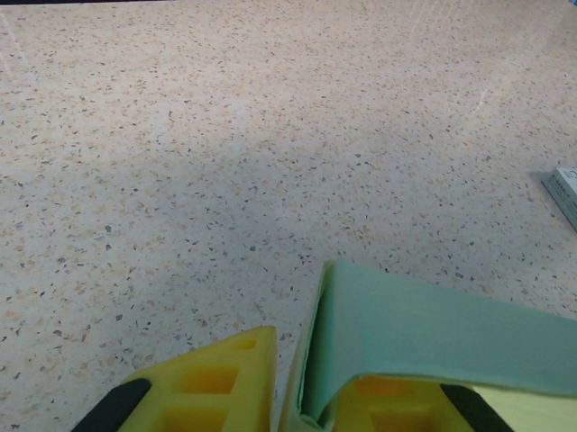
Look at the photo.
[request] Camera-to-spot at pixel [61, 347] range? A rough figure will do. Say it as you would aloud.
[reply] six inches
[request] Would you say the spot at pixel [94, 249] or the spot at pixel [371, 59] is farther from the camera?
[reply] the spot at pixel [371, 59]
[request] So is the spot at pixel [180, 44] further from the camera than 30 inches, would you say?
[reply] no
[request] the depth at the spot at pixel [531, 169]? A rough figure will do. Say it as you would aloud.
[reply] eleven inches
[request] Which is at a greater distance from the camera, the spot at pixel [437, 69] or the spot at pixel [297, 332]?
[reply] the spot at pixel [437, 69]
